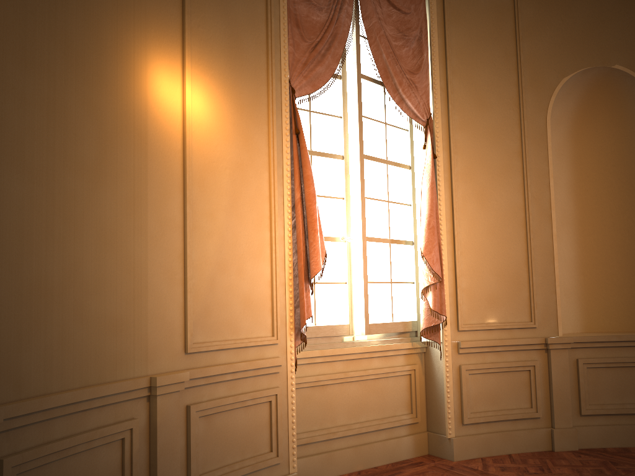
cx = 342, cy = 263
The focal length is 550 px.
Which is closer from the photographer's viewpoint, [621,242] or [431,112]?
[431,112]

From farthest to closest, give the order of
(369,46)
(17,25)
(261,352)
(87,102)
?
1. (369,46)
2. (261,352)
3. (87,102)
4. (17,25)

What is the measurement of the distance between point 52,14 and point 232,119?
1152 millimetres

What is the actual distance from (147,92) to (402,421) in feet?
9.59

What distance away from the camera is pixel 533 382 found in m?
4.38

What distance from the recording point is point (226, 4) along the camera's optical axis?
10.7 ft

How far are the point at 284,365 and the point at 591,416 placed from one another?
2639 millimetres

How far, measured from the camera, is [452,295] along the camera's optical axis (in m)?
4.27

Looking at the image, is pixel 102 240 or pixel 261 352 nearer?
pixel 102 240

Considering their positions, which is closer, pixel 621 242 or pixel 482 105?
pixel 482 105

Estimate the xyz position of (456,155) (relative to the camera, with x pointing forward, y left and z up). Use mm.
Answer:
(4388, -908, 858)

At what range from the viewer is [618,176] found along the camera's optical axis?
4931mm

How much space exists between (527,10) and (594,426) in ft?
11.4

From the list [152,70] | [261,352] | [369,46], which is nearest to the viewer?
[152,70]

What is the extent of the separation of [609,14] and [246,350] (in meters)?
4.13

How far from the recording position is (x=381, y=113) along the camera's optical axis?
4.30m

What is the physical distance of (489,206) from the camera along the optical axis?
444 cm

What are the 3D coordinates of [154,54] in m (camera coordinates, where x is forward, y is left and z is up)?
(2.76, 0.95, 1.05)

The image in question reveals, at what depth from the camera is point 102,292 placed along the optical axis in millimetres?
2384

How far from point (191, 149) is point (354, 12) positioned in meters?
1.92

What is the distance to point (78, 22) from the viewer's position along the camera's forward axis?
2.34 meters

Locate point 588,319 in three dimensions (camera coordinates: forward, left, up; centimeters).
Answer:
(493, -220, -50)

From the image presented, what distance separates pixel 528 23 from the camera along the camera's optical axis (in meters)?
4.65
